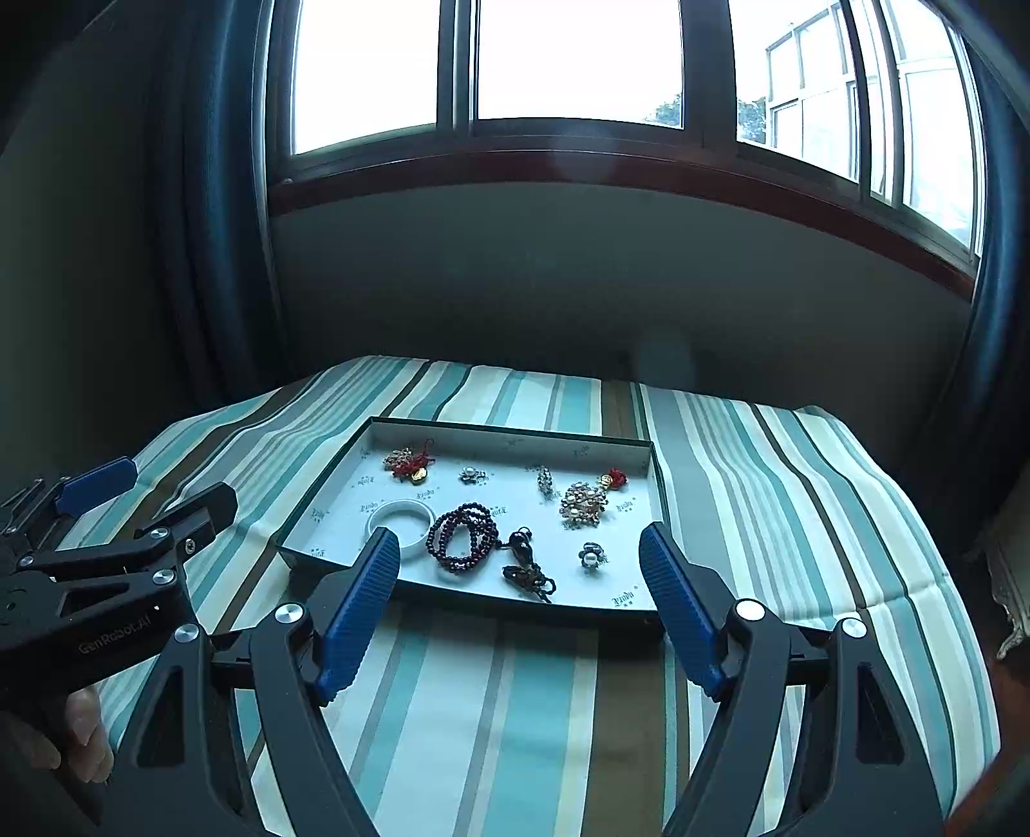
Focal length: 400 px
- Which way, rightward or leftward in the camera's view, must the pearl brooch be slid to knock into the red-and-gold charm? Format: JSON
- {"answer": "leftward"}
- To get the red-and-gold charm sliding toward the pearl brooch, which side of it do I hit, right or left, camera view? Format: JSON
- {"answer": "left"}
